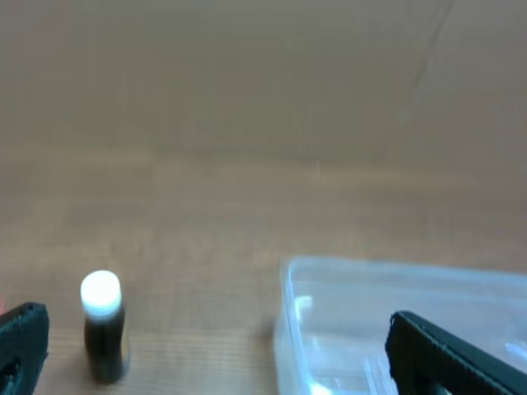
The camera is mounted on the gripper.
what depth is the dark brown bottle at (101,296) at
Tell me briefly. Its depth is about 27.1 cm.
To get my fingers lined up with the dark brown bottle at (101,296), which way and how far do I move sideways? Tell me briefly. 8.7 cm left.
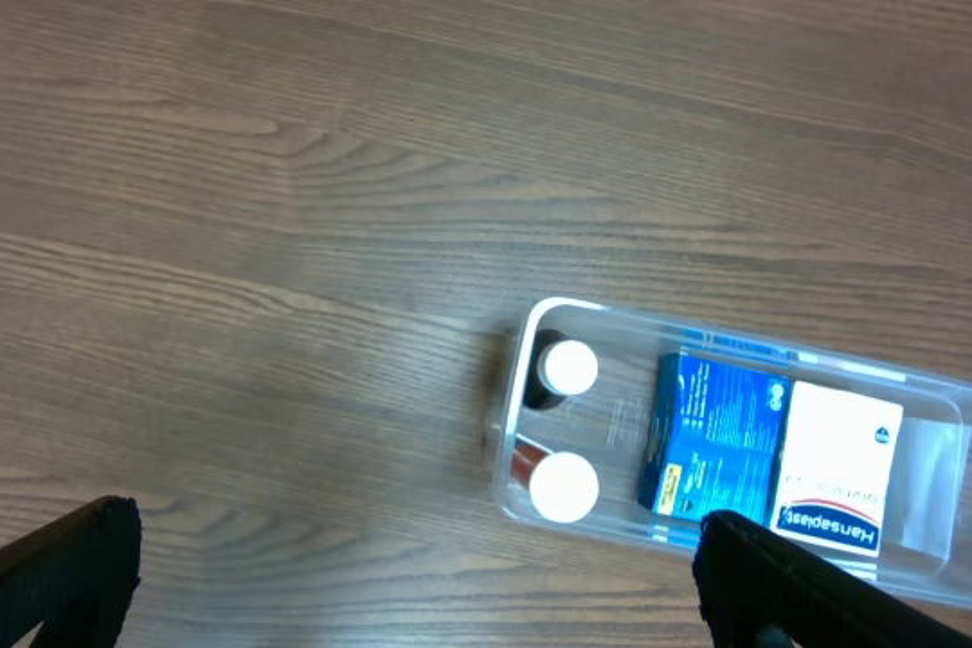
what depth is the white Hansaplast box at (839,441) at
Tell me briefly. Its depth is about 40.3 cm.
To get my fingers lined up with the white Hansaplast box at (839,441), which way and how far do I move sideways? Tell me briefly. 29.5 cm right.
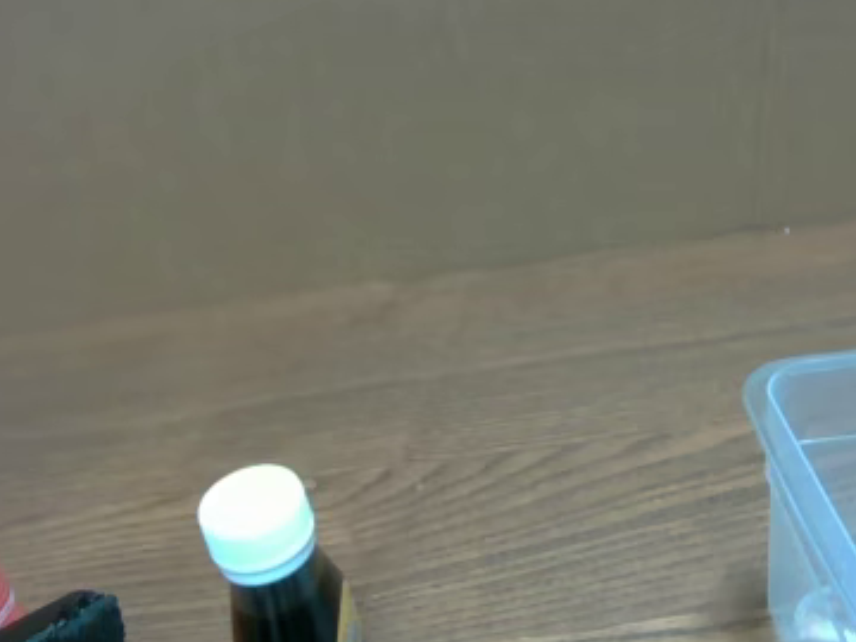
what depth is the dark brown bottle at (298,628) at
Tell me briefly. Its depth is about 22.0 cm.
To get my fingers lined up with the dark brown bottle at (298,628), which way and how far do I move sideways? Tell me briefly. 5.4 cm left.
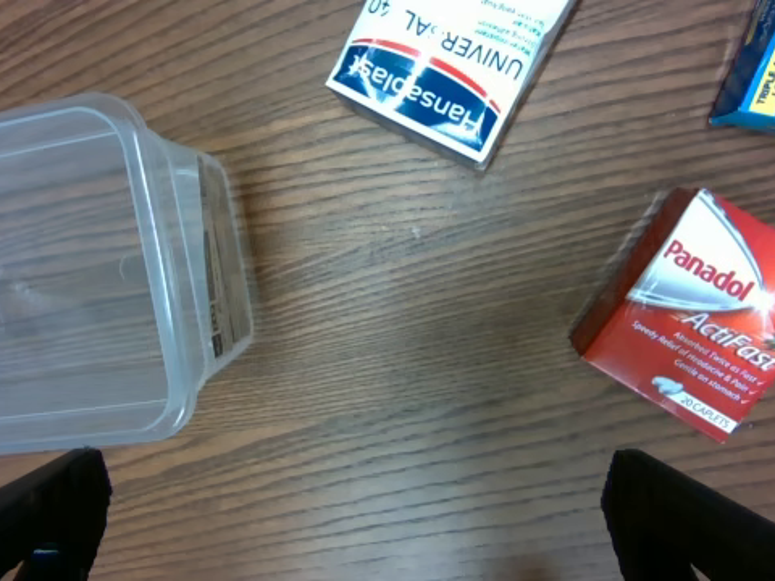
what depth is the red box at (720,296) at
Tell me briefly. Its depth is about 21.5 cm.
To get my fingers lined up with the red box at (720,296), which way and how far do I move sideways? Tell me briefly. 15.4 cm right.
